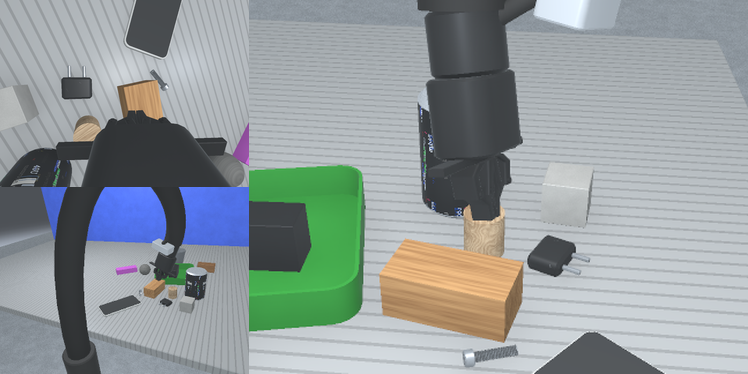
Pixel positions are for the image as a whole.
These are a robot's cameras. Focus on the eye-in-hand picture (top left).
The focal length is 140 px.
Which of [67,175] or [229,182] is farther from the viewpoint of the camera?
[229,182]

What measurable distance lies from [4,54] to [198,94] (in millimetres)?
299

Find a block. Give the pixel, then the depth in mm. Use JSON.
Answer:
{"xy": [141, 98], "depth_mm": 184}

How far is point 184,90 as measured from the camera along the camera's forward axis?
0.247 m

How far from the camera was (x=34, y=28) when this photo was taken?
17.9 centimetres

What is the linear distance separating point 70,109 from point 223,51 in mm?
286

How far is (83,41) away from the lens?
196mm

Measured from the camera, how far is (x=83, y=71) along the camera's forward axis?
0.625ft

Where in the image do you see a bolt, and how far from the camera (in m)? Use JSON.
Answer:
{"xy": [160, 81], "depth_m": 0.222}

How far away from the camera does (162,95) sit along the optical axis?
0.775 feet

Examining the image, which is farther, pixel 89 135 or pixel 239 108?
pixel 239 108

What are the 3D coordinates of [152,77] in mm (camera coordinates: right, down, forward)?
(46, -26, 229)

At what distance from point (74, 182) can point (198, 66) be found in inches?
10.95

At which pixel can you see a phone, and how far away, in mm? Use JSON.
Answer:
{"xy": [152, 26], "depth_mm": 212}

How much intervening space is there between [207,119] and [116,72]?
196 mm

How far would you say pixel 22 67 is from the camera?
0.179 metres

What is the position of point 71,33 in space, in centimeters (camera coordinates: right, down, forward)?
(-7.2, -8.2, 19.1)

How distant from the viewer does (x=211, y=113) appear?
0.268 meters

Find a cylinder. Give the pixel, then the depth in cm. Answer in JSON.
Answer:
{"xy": [86, 129], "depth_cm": 16.9}

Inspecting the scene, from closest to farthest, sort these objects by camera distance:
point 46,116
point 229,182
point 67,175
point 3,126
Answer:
1. point 3,126
2. point 67,175
3. point 46,116
4. point 229,182

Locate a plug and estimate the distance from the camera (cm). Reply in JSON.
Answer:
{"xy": [76, 86], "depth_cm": 18.4}

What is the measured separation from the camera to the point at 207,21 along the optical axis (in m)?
0.247

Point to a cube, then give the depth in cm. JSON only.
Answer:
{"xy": [16, 106], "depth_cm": 14.6}
